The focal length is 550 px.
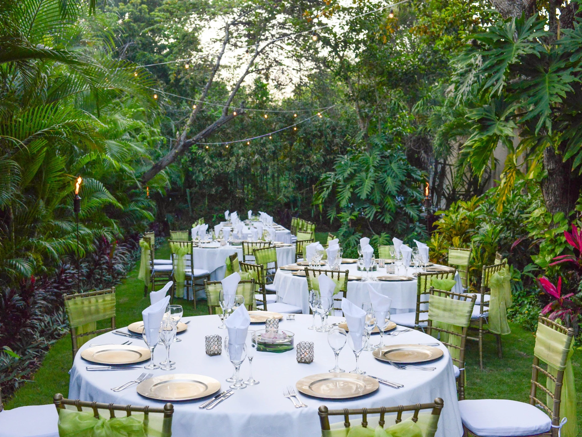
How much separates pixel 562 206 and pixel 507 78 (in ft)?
5.88

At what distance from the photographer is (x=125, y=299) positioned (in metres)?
8.52

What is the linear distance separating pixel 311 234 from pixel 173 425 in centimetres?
748

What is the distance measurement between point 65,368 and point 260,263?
2472 mm

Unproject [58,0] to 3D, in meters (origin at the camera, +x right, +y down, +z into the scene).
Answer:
(-2.13, -2.00, 5.00)

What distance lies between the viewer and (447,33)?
11.7 m

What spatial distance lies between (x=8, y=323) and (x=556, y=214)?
6186 millimetres

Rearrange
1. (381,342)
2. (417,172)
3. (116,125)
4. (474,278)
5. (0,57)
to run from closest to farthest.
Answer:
(381,342)
(0,57)
(474,278)
(116,125)
(417,172)

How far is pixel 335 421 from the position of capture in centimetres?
220

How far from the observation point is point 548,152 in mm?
6513

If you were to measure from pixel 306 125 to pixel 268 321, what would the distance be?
15.4m

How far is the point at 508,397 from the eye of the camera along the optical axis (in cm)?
452

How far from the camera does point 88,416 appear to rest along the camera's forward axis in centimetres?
190

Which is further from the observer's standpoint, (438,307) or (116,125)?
(116,125)

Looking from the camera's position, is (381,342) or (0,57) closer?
(381,342)

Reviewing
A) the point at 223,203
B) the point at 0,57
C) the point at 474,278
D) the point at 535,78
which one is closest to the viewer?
the point at 0,57

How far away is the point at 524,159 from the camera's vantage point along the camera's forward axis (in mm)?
6489

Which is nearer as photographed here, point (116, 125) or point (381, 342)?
point (381, 342)

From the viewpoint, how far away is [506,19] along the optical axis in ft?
21.8

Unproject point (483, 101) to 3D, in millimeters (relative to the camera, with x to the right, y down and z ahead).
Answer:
(2263, -1375, 6407)

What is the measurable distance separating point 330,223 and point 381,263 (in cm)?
1056

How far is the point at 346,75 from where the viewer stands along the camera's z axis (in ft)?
44.5

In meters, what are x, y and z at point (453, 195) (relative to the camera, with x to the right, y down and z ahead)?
(3.68, -0.51, 12.36)
